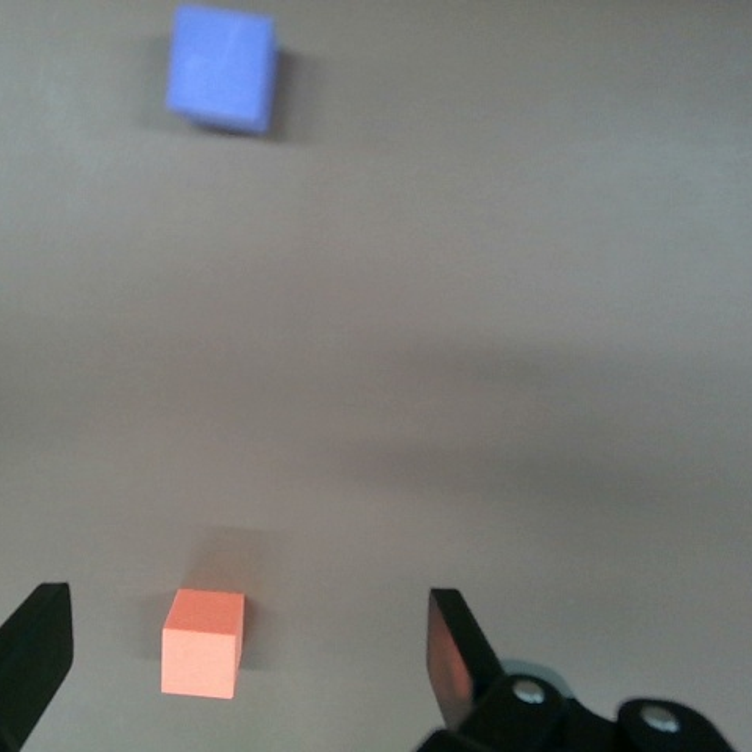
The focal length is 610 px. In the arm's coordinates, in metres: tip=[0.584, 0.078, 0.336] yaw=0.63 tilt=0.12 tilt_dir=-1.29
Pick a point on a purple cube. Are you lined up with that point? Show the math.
Purple cube: at (221, 68)
Where the gripper would land: (294, 359)
Error right in the image ≈ -0.041 m
Error up in the image ≈ 0.200 m
Image right, in the arm's axes = (cos(yaw), sin(yaw)) = (cos(0.63), sin(0.63)) = (0.808, 0.589)
Image up, in the arm's axes = (-sin(yaw), cos(yaw)) = (-0.589, 0.808)
Move = error right × image right + error up × image up = -0.041 × (0.808, 0.589) + 0.200 × (-0.589, 0.808) = (-0.151, 0.137) m
New position = tip + move = (0.584, 0.078) + (-0.151, 0.137) = (0.433, 0.215) m
Distance to move = √((-0.151)² + 0.137²) = 0.204 m
Lined up (within 0.02 m)? 0.204 ≥ 0.02, so no
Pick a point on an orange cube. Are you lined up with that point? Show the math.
Orange cube: at (204, 641)
Where the gripper would land: (294, 359)
Error right in the image ≈ -0.075 m
Error up in the image ≈ -0.226 m
Image right, in the arm's axes = (cos(yaw), sin(yaw)) = (cos(0.63), sin(0.63)) = (0.808, 0.589)
Image up, in the arm's axes = (-sin(yaw), cos(yaw)) = (-0.589, 0.808)
Move = error right × image right + error up × image up = -0.075 × (0.808, 0.589) + (-0.226) × (-0.589, 0.808) = (0.073, -0.227) m
New position = tip + move = (0.584, 0.078) + (0.073, -0.227) = (0.657, -0.149) m
Distance to move = √(0.073² + (-0.227)²) = 0.238 m
Lined up (within 0.02 m)? 0.238 ≥ 0.02, so no
